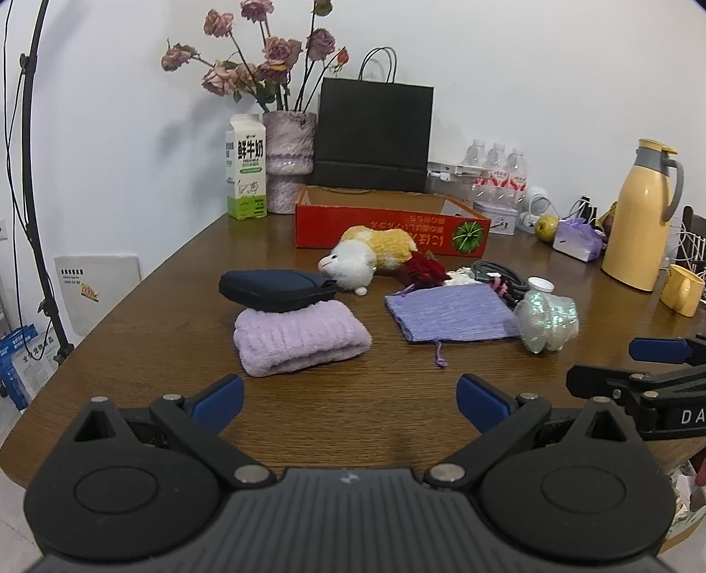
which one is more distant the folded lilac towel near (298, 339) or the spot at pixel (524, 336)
the spot at pixel (524, 336)

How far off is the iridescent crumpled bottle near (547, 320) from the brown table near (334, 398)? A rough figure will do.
20 cm

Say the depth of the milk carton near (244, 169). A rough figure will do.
65 cm

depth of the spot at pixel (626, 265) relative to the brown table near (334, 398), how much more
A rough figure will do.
28 cm

